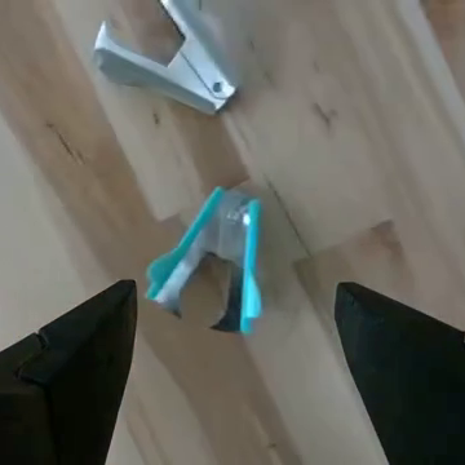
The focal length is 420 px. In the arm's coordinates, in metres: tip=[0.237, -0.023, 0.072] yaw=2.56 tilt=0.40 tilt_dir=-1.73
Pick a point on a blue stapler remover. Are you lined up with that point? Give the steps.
Blue stapler remover: at (222, 231)
Going straight down, the gripper lands at: (251, 289)
Gap right in the image ≈ -0.012 m
Gap up in the image ≈ 0.022 m
Image right, in the arm's axes = (cos(yaw), sin(yaw)) = (cos(2.56), sin(2.56)) = (-0.836, 0.549)
Image up, in the arm's axes = (-sin(yaw), cos(yaw)) = (-0.549, -0.836)
Move = gap right × image right + gap up × image up = -0.012 × (-0.836, 0.549) + 0.022 × (-0.549, -0.836) = (-0.002, -0.025) m
Goal = tip + move = (0.237, -0.023) + (-0.002, -0.025) = (0.235, -0.048) m
Length of the move = √((-0.002)² + (-0.025)²) = 0.025 m
Lined up (within 0.02 m)? 0.025 ≥ 0.02, so no
